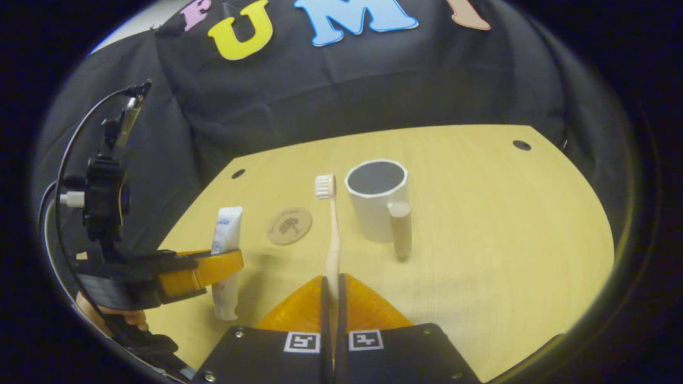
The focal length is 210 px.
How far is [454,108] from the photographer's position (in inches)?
20.68

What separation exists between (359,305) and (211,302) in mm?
281

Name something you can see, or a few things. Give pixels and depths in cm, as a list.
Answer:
- cup (376,199): 21.6 cm
- desk (494,229): 21.9 cm
- toothbrush (333,256): 14.6 cm
- coaster (288,225): 34.3 cm

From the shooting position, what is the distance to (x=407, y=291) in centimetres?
19.6

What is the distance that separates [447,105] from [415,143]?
9.47 inches

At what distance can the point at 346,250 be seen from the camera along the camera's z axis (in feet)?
0.888

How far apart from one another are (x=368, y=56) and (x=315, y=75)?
194 millimetres

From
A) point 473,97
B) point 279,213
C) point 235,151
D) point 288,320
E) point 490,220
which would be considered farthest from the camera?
point 235,151

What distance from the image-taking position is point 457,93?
0.486 metres

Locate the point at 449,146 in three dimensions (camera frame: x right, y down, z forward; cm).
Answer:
(26.0, -12.5, 42.3)

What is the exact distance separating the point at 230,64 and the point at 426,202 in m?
0.898

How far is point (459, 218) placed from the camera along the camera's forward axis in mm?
256

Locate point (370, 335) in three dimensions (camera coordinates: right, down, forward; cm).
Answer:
(1.4, 7.2, 6.7)

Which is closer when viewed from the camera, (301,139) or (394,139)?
(394,139)

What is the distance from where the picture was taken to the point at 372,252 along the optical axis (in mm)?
257

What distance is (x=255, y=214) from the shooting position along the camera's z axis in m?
0.397

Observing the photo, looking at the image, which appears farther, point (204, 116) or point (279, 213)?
point (204, 116)

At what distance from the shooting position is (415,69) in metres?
0.475
